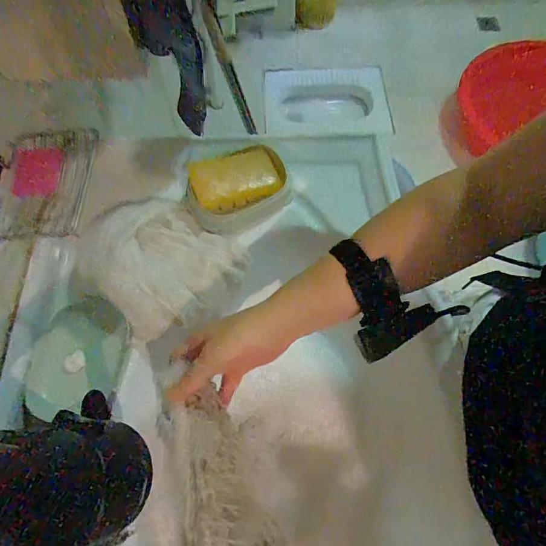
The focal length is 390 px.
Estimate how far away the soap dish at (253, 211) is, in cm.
48.9
